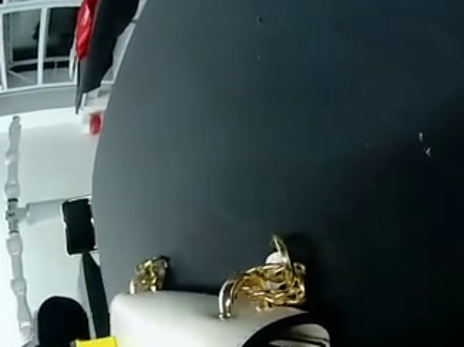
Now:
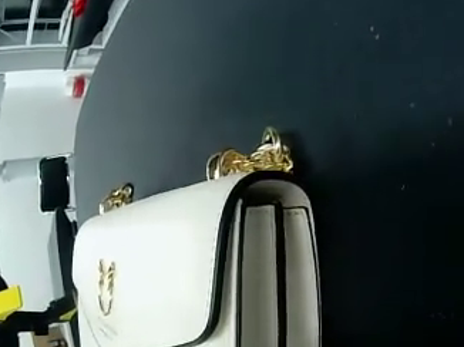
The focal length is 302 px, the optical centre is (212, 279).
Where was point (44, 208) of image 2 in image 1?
[71, 251]
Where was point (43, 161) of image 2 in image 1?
[66, 204]
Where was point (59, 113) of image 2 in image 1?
[76, 151]
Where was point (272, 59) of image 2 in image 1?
[295, 152]
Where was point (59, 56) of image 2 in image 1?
[71, 94]
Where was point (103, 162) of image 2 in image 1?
[122, 226]
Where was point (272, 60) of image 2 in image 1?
[295, 155]
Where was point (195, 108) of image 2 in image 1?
[211, 198]
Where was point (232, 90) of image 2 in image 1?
[250, 185]
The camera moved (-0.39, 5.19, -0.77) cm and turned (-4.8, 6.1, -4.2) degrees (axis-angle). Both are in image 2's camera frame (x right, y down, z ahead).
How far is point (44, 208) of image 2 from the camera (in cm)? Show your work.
In image 1: (71, 251)
Lens distortion: too large to triangulate
Depth ≈ 144.4 cm
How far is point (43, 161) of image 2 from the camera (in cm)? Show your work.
In image 1: (66, 204)
Lens distortion: too large to triangulate
Depth ≈ 140.6 cm
